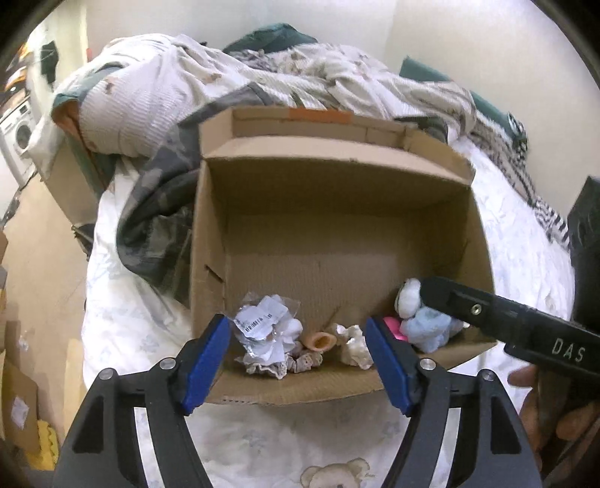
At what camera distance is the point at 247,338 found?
19.2cm

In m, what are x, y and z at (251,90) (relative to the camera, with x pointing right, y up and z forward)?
(-0.078, 0.282, 0.317)

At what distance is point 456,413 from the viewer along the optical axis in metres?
0.186

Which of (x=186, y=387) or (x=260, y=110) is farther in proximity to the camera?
(x=260, y=110)

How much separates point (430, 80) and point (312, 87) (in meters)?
1.070

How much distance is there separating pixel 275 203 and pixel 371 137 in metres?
0.218

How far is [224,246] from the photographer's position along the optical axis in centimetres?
25.4

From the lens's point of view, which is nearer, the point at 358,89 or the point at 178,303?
the point at 178,303

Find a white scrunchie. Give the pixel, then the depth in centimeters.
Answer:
(356, 345), 18.9 centimeters

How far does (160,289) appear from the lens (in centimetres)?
24.0

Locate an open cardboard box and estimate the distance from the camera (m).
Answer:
[338, 210], 0.276 m

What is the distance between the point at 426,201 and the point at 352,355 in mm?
200

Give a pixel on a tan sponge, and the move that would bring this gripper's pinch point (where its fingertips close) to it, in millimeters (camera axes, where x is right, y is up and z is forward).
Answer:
(320,341), offset (21, -45, 75)

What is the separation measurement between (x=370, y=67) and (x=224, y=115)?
1.204m

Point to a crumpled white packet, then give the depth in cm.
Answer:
(263, 327), 20.4 cm

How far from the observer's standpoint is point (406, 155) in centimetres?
27.3

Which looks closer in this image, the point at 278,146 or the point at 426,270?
the point at 278,146

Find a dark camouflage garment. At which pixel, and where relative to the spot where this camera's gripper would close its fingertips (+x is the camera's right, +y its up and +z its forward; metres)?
(158,210), offset (-0.168, 0.089, 0.108)

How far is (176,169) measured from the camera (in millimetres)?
262

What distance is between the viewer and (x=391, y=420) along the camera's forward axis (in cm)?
19.5

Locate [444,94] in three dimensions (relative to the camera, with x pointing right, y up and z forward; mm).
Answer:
(548, 603, 573)

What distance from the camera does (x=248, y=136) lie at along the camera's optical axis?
0.310 m
